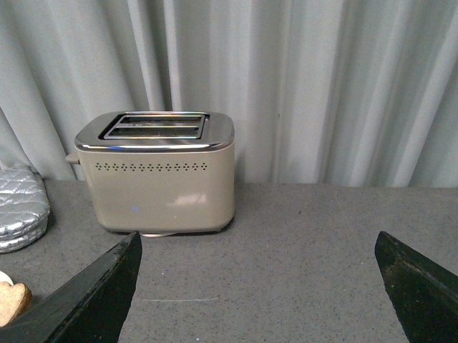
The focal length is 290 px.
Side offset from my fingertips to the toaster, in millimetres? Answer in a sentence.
Taken left-right from the claw, the toaster is located 114 mm to the left.
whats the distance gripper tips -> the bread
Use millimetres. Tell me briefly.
Straight-line range from the fingertips to the bread: 406 mm.
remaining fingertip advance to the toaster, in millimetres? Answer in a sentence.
Moving straight along its axis, the tool tip reaches the level of the toaster after 296 mm.
